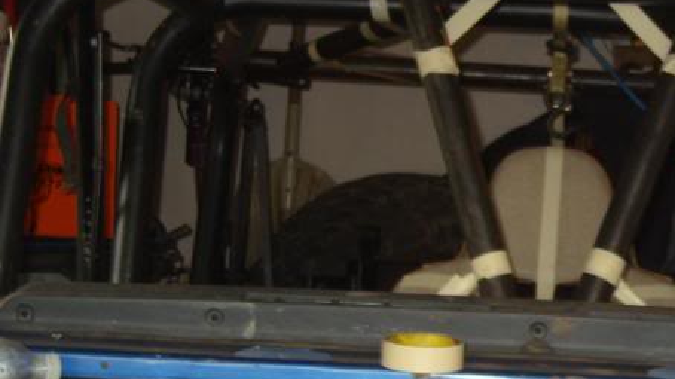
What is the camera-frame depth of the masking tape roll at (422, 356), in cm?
212.0
